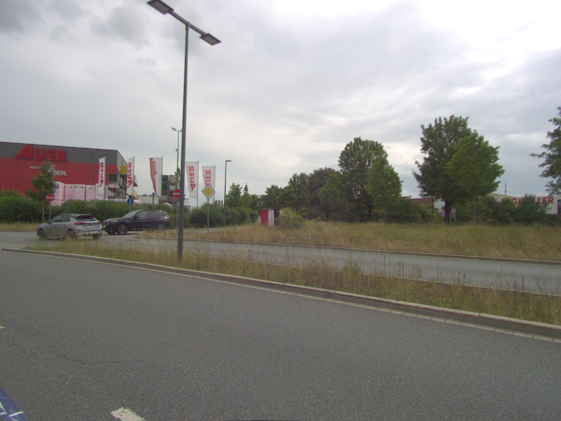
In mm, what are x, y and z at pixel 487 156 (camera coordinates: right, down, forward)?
(15221, -3844, 26397)

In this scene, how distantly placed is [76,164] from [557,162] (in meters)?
58.8

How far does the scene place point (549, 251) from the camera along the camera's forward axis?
33.1ft

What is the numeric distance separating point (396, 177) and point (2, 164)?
55.0 m

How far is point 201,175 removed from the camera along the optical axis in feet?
133

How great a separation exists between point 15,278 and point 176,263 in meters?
3.61

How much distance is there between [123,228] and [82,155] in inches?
1515

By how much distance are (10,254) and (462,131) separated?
38.4m

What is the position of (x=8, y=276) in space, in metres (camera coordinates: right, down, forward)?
(-6.35, 1.51, 7.89)

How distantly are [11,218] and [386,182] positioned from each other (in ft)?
132

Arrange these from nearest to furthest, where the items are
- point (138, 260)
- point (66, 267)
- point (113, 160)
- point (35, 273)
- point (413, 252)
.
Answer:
point (35, 273), point (66, 267), point (138, 260), point (413, 252), point (113, 160)

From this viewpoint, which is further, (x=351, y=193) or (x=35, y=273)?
(x=351, y=193)

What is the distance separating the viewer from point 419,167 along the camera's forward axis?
3924 cm

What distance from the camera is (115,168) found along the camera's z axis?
55152 millimetres

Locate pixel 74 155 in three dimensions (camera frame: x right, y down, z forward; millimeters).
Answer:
(-32251, -8375, 53389)

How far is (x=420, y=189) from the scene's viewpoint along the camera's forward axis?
138 ft

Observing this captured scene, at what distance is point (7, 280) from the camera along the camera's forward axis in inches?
290

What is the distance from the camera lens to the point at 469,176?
25998mm

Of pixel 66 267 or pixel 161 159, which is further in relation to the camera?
pixel 161 159

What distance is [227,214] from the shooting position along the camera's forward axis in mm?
40467

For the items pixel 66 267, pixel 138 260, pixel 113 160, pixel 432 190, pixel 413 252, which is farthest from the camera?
pixel 113 160

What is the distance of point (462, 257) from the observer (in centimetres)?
1088
